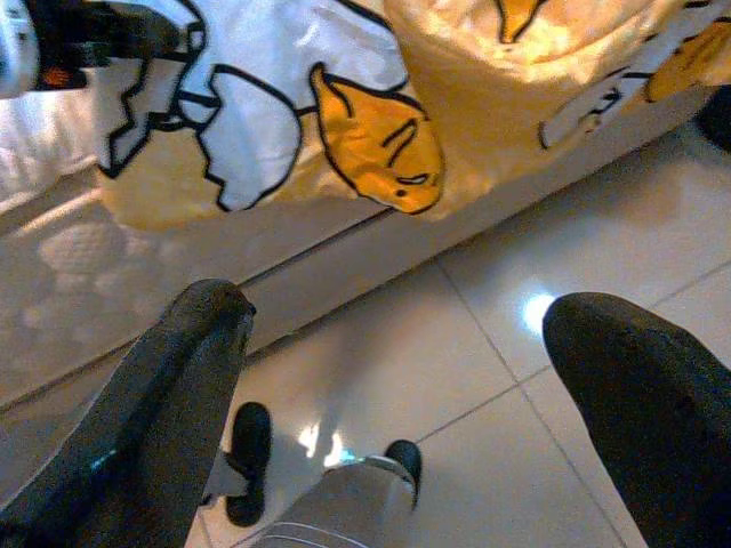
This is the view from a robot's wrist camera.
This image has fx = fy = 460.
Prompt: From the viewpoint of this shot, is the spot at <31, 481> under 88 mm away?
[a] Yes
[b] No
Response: [a]

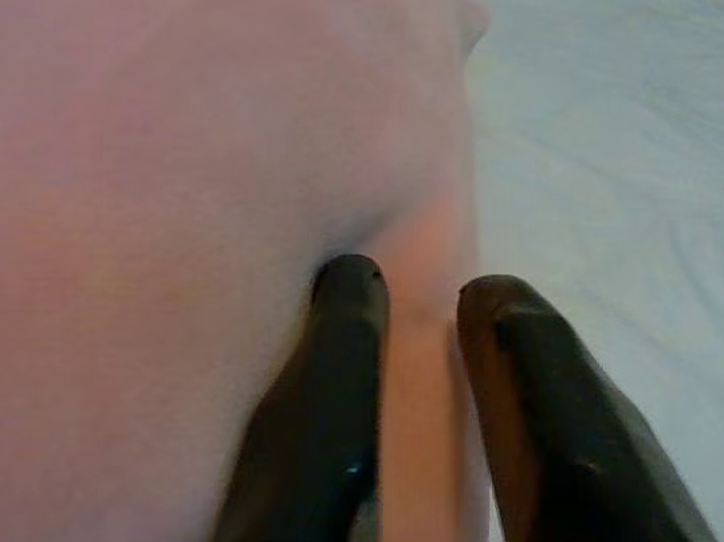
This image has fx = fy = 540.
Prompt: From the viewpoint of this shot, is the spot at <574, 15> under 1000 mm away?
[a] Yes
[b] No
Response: [a]

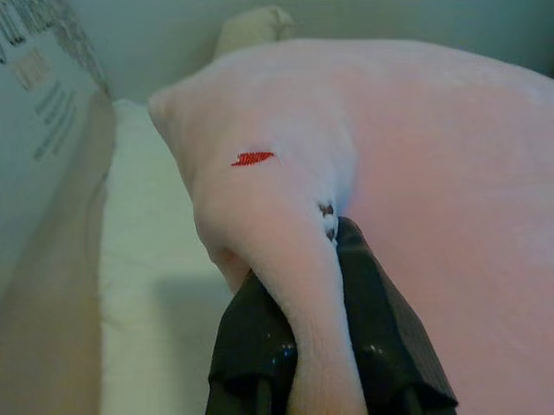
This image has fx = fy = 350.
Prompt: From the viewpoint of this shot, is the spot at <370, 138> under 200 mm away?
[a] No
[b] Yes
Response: [b]

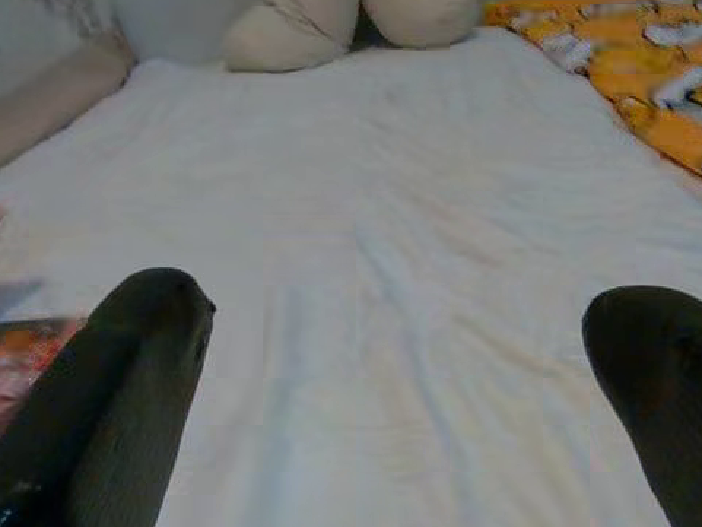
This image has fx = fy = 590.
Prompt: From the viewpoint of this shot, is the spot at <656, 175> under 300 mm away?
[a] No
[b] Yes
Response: [a]

